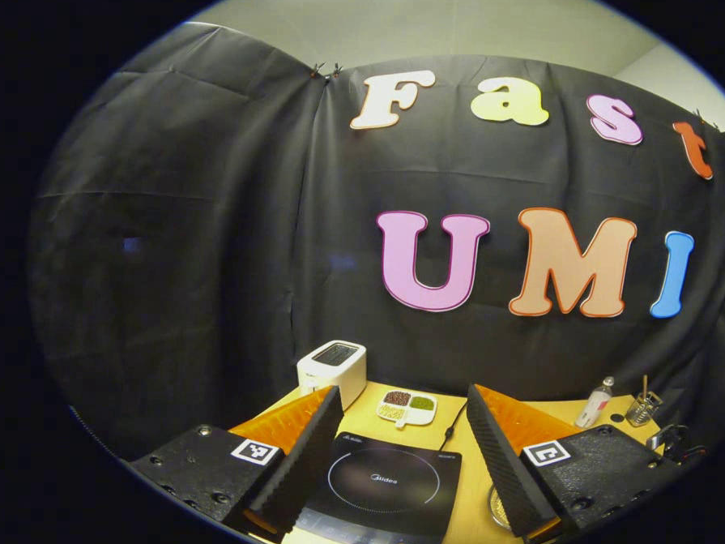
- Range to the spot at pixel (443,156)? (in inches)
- 24.8 inches
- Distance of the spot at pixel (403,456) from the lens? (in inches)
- 15.5 inches
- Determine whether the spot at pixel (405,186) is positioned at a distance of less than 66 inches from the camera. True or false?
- True
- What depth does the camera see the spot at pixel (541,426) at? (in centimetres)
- 7.6 centimetres
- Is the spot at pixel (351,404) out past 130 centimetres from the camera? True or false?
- False
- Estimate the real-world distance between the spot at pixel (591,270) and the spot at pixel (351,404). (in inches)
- 29.8 inches
